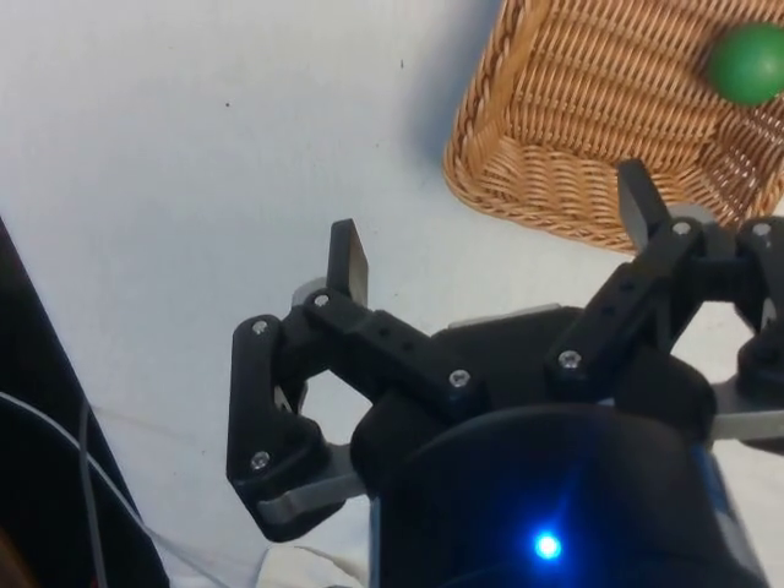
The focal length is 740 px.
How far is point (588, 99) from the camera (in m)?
0.450
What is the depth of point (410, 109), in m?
0.473
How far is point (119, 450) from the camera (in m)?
0.720
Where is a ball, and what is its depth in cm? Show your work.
Location: (747, 63)
Edges: (742, 23), (742, 107)
Size in pixels = 107 − 23 = 84 px
Actual size ≈ 4.4 cm
Depth = focal length × actual size / size in pixels = 740 × 4.4 / 84 = 38.8 cm
